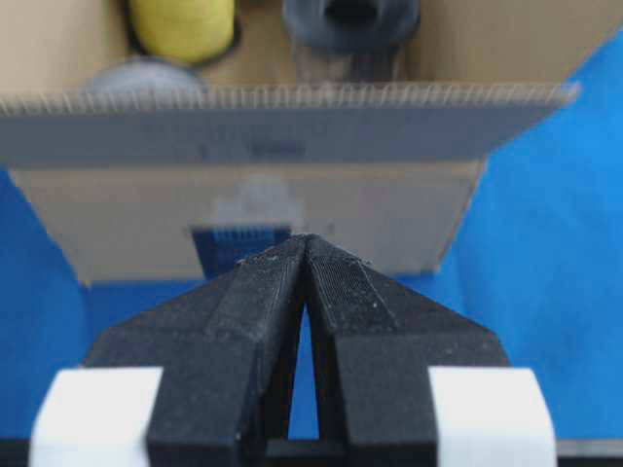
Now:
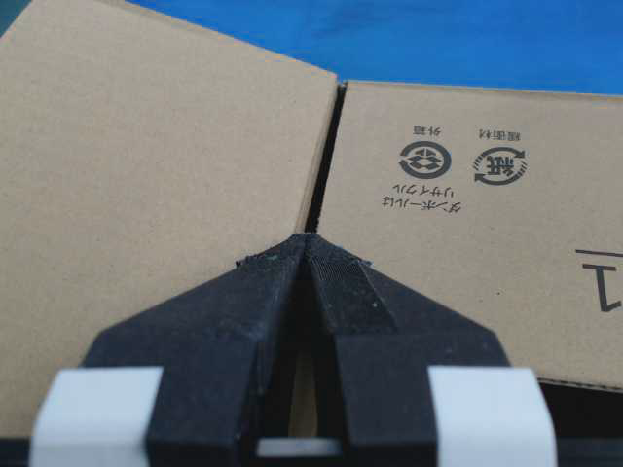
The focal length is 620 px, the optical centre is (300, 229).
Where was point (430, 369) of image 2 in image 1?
on the gripper
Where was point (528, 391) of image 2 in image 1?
on the gripper
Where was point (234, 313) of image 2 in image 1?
on the gripper
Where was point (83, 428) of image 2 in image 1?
moved
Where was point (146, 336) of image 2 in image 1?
on the gripper
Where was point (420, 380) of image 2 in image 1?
on the gripper
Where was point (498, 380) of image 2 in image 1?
on the gripper
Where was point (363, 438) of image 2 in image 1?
on the gripper
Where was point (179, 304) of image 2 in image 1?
on the gripper
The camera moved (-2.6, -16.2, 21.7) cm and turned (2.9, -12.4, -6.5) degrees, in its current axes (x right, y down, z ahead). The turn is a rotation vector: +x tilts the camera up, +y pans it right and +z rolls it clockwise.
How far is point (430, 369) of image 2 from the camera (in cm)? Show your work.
Same point in image 1: it moves with the camera, so can't triangulate
Estimated depth ≈ 7.2 cm
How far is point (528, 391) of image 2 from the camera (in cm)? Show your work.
Same point in image 1: it moves with the camera, so can't triangulate
Estimated depth ≈ 6.8 cm
